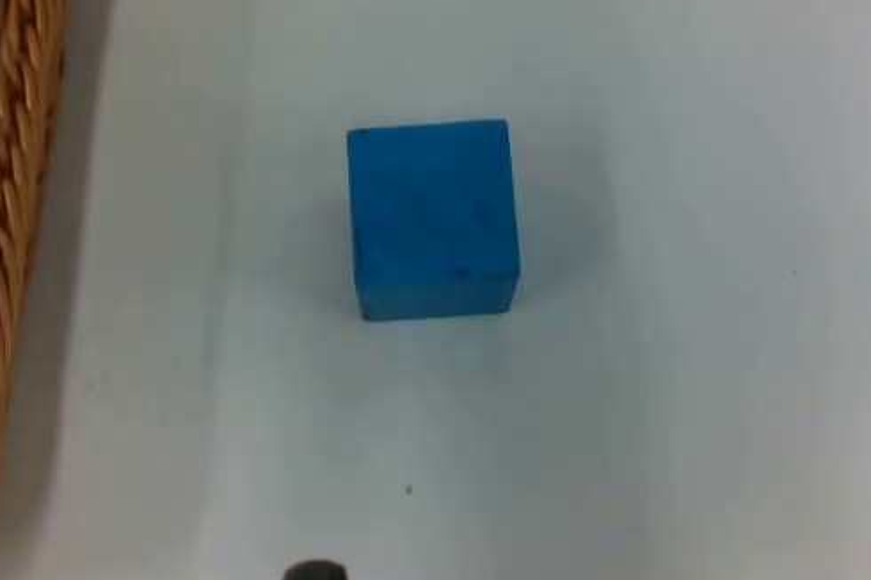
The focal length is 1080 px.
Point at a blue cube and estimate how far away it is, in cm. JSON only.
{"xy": [434, 217], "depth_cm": 31.9}
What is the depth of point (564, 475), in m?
0.352
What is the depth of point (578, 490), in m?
0.351
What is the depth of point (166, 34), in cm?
39.3
